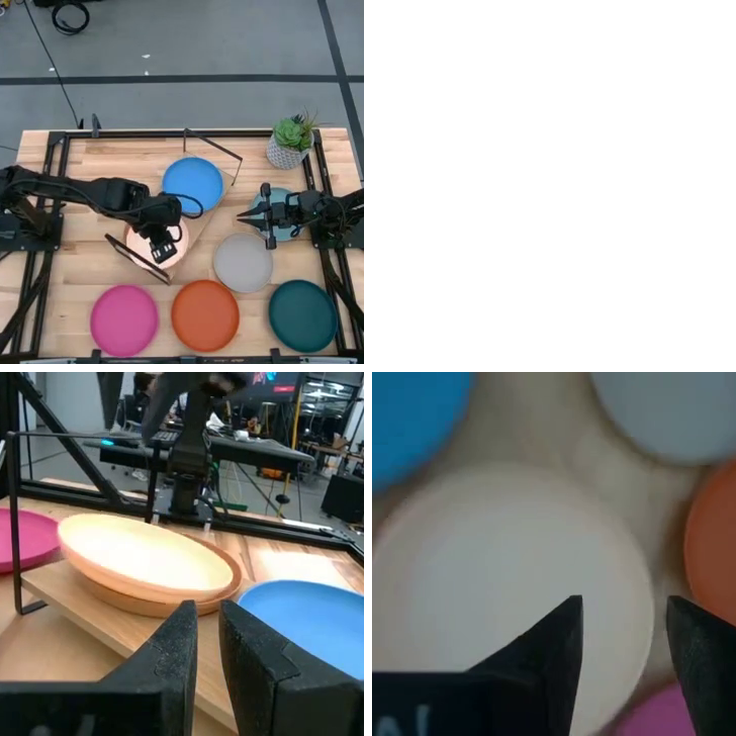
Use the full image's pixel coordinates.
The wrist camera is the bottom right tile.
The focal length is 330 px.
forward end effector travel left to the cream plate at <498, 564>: 134 millimetres
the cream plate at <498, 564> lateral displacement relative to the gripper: 88 millimetres left
